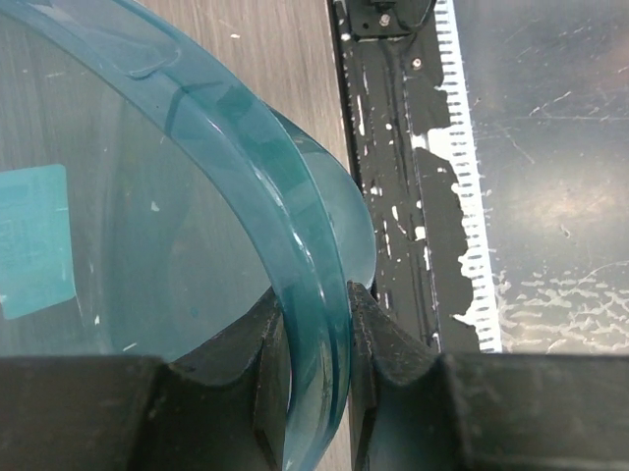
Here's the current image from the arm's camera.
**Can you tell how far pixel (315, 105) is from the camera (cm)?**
42.8 centimeters

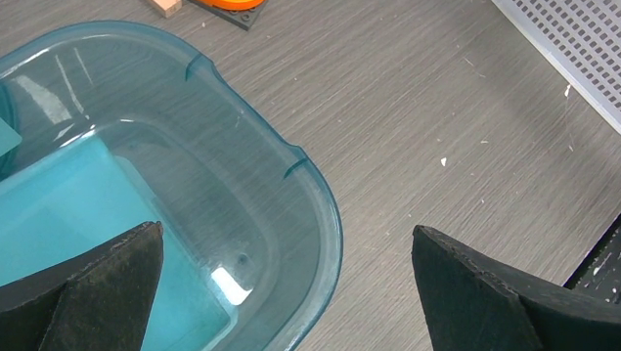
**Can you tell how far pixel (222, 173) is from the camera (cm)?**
34.9 centimeters

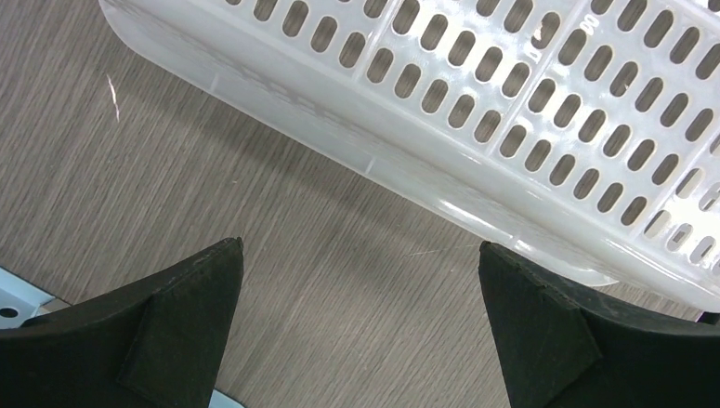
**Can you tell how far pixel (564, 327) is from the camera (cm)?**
8.5 centimeters

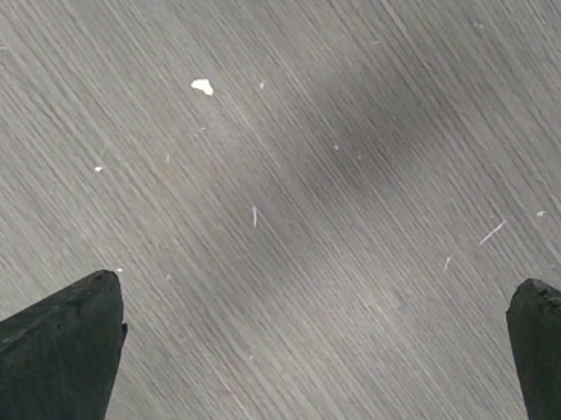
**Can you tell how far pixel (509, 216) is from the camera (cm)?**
31.0 centimeters

